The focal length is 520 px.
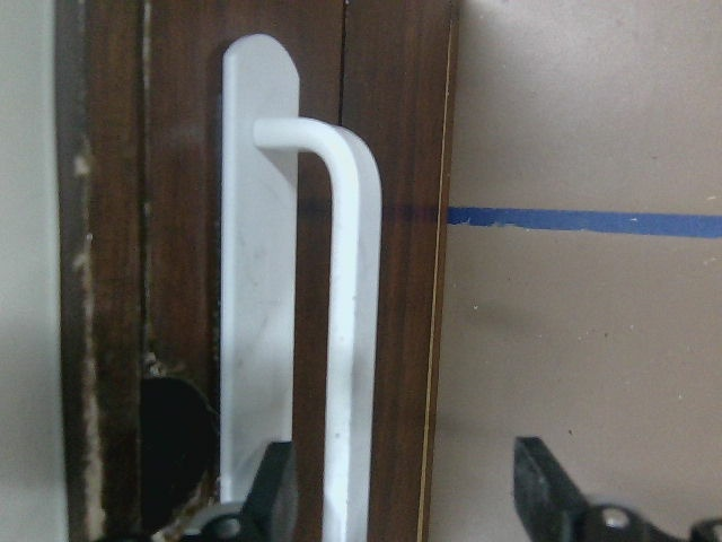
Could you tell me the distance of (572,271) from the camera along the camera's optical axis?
0.26 metres

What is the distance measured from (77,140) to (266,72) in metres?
0.05

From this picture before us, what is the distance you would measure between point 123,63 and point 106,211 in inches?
1.20

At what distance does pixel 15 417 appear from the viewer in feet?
0.34

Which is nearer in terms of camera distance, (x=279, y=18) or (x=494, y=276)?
(x=279, y=18)

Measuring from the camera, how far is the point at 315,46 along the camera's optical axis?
16.3cm

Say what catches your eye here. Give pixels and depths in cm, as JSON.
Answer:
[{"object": "white bar handle", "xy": [351, 316], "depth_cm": 13.3}]

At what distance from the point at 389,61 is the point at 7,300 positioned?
0.527 feet

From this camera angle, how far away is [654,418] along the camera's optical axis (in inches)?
9.61

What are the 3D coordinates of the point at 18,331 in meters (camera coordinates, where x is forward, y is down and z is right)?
(0.101, 0.012, -0.068)

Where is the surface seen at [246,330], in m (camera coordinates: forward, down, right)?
(0.140, 0.017, -0.033)

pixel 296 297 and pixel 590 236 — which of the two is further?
pixel 590 236

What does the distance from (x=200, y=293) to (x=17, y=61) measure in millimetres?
59

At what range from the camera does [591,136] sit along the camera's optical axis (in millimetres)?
247

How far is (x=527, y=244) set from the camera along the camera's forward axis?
0.873ft

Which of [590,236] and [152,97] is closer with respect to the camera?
[152,97]

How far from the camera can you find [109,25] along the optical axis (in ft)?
0.34

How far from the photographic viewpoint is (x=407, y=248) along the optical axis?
24.3 cm
